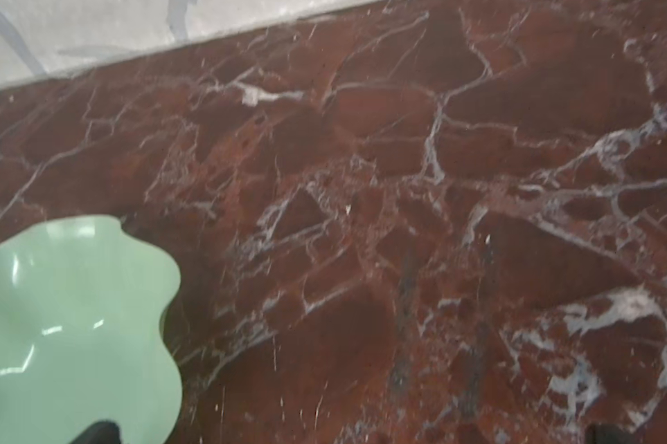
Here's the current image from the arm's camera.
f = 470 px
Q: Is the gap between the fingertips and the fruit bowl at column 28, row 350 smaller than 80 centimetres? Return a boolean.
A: true
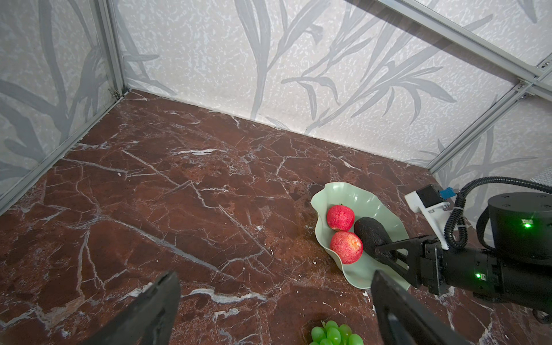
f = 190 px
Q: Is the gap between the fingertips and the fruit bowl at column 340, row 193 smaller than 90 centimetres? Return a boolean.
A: true
